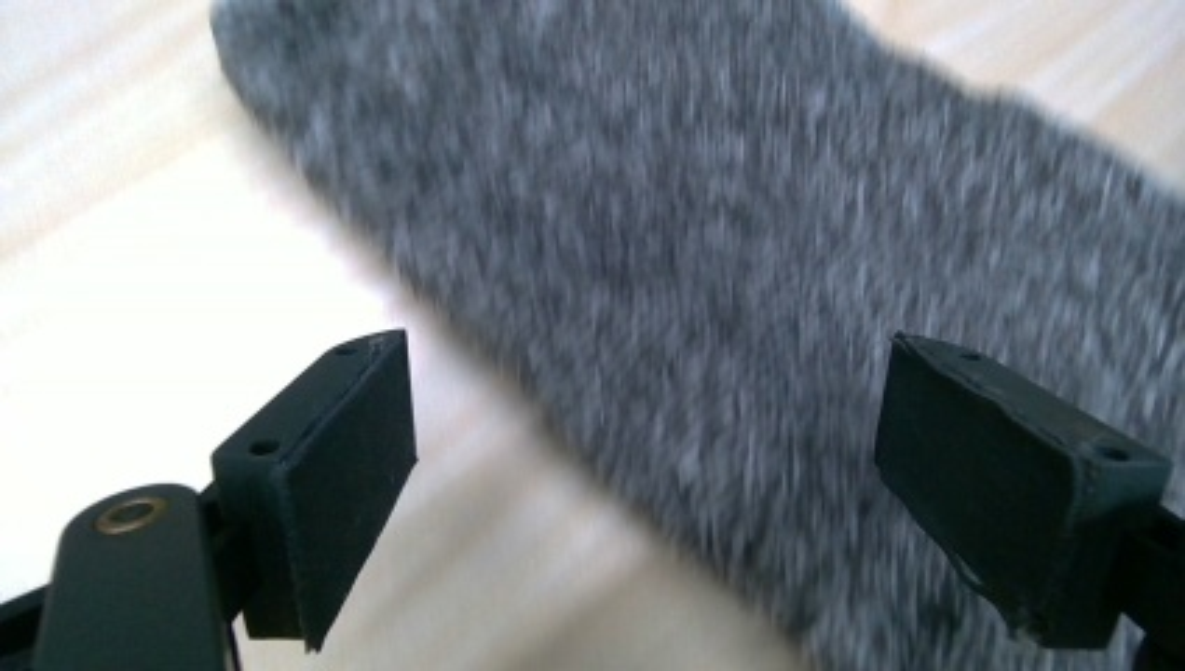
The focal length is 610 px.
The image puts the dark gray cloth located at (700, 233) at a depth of 13.2 centimetres.
